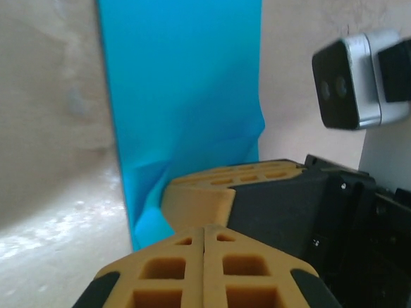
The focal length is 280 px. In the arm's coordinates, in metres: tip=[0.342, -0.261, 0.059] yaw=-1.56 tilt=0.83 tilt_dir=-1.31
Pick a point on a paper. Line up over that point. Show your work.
Paper: at (182, 75)
Spot straight below the gripper: (135, 197)
Error right in the picture: about 0.028 m
Error up in the picture: about 0.051 m
Picture right, in the arm's axes = (cos(yaw), sin(yaw)) = (cos(-1.56), sin(-1.56)) = (0.011, -1.000)
Picture up, in the arm's axes = (-sin(yaw), cos(yaw)) = (1.000, 0.011)
Move = error right * picture right + error up * picture up = 0.028 * (0.011, -1.000) + 0.051 * (1.000, 0.011) = (0.051, -0.027) m
Target = tip + move = (0.342, -0.261) + (0.051, -0.027) = (0.393, -0.288) m
Distance to move = sqrt(0.051^2 + (-0.027)^2) = 0.058 m
Lined up already (within 0.02 m)? 0.058 >= 0.02, so no
